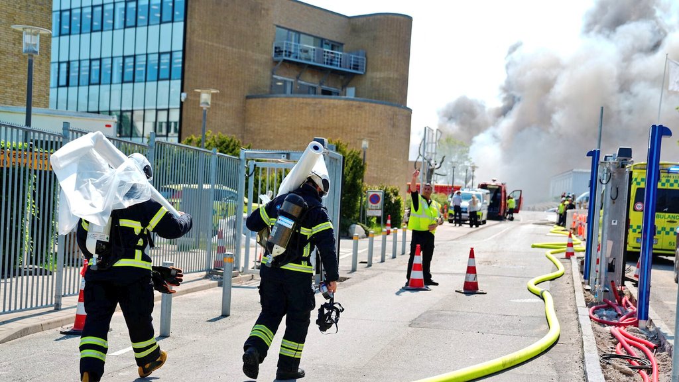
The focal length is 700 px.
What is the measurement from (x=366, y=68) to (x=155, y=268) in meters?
42.8

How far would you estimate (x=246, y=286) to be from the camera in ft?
38.9

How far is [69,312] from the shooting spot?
8398mm

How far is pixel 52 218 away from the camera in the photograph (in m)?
8.59

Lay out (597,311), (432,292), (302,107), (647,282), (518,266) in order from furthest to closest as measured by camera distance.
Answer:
(302,107)
(518,266)
(432,292)
(597,311)
(647,282)

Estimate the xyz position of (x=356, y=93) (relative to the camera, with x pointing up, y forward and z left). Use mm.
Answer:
(6692, 48125, -1157)

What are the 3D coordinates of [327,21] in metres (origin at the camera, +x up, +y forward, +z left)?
(11.14, 46.25, 0.81)

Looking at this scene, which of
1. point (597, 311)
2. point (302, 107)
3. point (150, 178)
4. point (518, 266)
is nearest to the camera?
point (150, 178)

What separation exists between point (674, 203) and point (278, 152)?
11.7 m

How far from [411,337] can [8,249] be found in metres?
4.57

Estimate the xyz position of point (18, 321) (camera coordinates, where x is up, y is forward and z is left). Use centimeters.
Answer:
(-143, 772, 352)

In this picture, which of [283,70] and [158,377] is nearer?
[158,377]

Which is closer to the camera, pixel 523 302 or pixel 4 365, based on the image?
pixel 4 365

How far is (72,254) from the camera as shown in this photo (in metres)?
9.07

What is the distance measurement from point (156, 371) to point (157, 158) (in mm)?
5582

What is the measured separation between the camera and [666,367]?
6.74 meters

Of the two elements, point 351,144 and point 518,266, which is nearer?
point 518,266

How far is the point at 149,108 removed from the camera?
39.9 metres

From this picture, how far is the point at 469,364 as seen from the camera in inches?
257

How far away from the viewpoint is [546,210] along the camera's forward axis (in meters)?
74.6

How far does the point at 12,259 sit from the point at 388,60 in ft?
132

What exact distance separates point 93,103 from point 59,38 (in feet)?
15.0

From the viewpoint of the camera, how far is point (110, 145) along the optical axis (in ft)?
17.4
